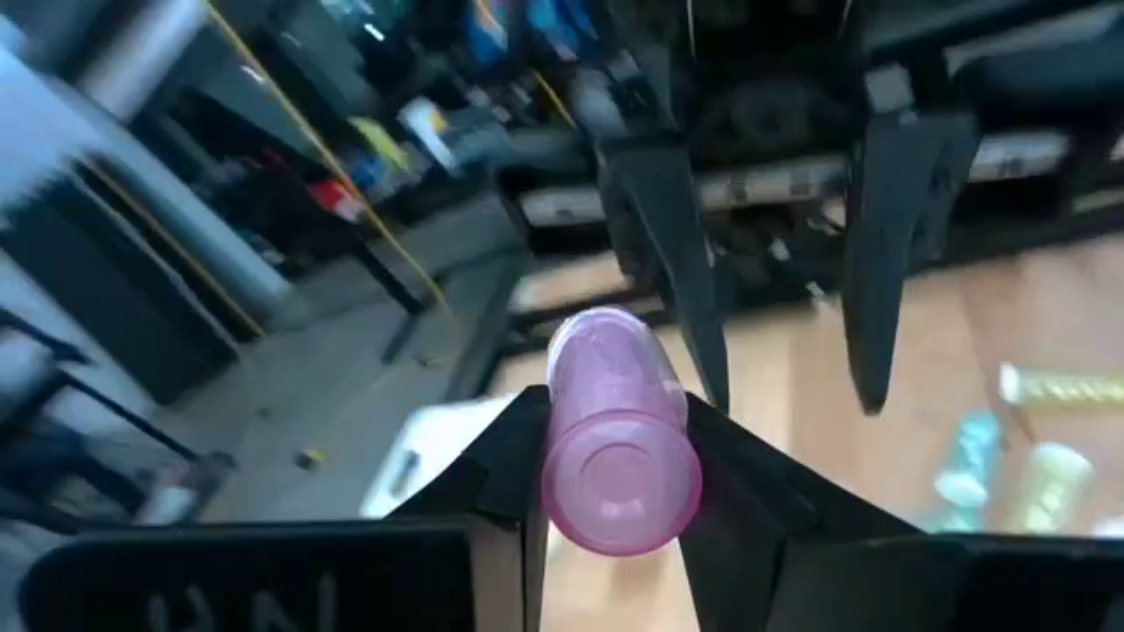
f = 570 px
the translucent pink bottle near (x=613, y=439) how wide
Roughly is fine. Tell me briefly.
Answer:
For the translucent pink bottle near (x=613, y=439), the width is 2 cm.
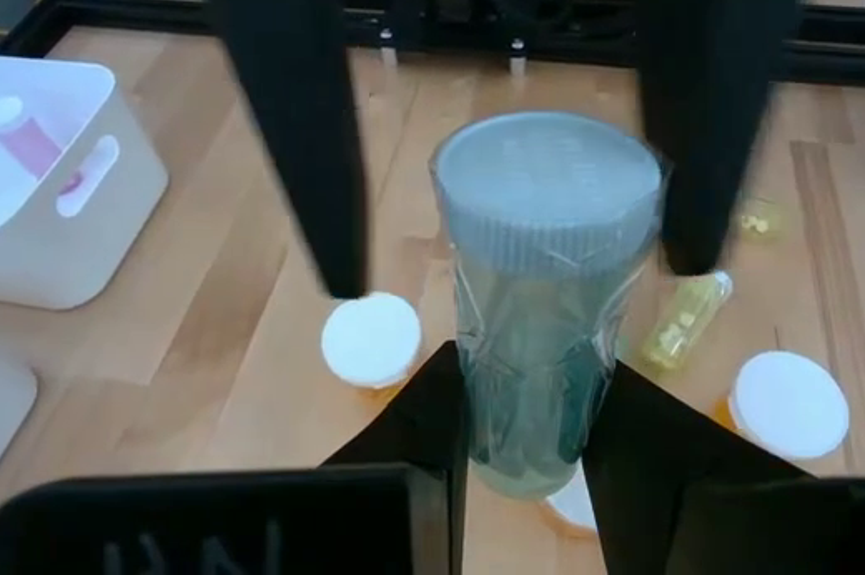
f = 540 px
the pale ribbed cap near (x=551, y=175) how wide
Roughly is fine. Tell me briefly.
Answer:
For the pale ribbed cap near (x=551, y=175), the width is 3 cm.
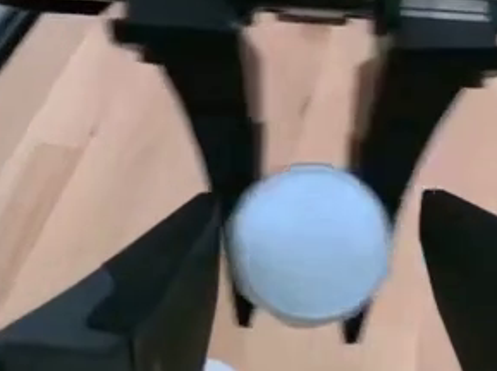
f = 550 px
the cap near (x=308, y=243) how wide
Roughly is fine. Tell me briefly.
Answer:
For the cap near (x=308, y=243), the width is 3 cm.
